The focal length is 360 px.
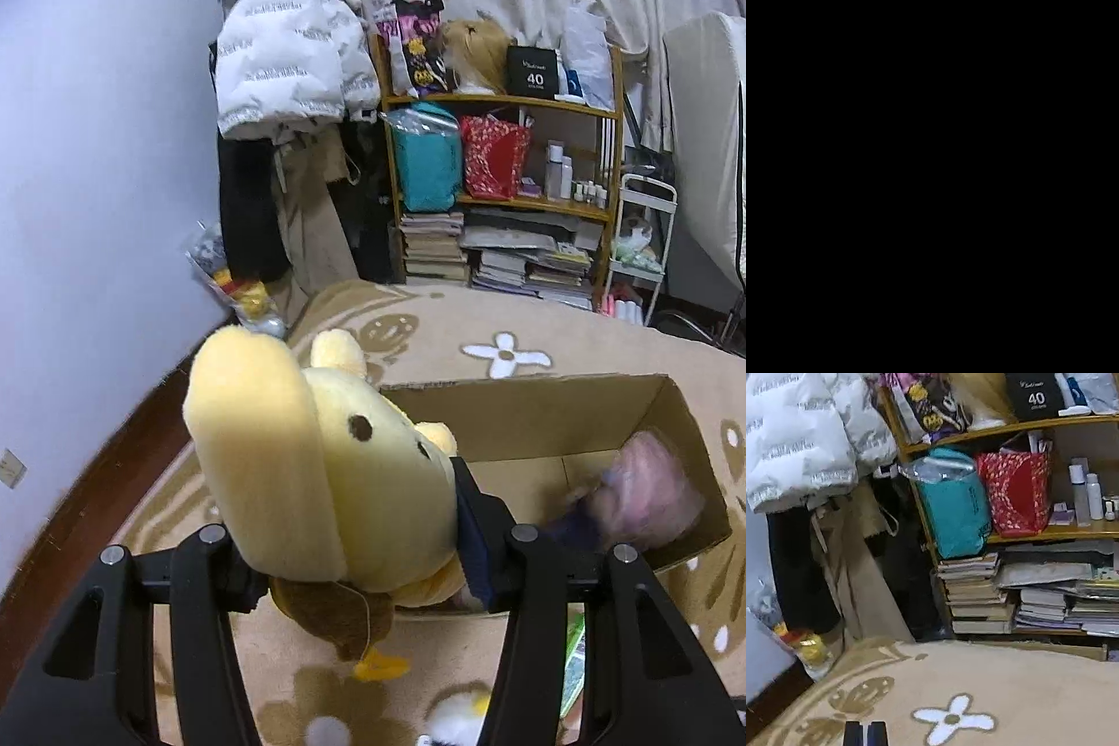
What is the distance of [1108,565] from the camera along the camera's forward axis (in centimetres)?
104.5

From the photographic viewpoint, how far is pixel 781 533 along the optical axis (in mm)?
1045

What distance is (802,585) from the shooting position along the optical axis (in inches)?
42.45

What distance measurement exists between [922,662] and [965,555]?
58.9 centimetres

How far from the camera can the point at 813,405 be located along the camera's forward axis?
840mm

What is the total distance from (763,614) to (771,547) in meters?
0.240

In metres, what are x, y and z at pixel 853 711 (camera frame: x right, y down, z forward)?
(-0.116, 0.228, 0.492)

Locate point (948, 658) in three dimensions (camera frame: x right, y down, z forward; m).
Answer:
(0.028, 0.159, 0.566)

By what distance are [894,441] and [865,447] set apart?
105 mm

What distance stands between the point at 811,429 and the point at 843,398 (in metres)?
0.159

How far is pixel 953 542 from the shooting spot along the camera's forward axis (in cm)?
110.1

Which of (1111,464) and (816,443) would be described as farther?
(1111,464)

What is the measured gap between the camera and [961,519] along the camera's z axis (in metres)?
1.051

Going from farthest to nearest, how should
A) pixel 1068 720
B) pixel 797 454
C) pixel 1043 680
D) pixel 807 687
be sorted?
pixel 807 687 → pixel 797 454 → pixel 1043 680 → pixel 1068 720

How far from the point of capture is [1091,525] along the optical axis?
39.98 inches

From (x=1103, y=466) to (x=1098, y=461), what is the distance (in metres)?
0.022

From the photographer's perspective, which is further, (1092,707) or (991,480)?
(991,480)

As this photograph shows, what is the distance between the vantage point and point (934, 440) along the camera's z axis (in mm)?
1035

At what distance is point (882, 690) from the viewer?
53.0 centimetres

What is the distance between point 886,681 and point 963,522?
61.7cm

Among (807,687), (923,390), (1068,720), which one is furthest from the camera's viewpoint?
(807,687)

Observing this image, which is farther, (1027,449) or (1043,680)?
(1027,449)

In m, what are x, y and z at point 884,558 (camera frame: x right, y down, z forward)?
(-0.164, -0.006, 1.222)
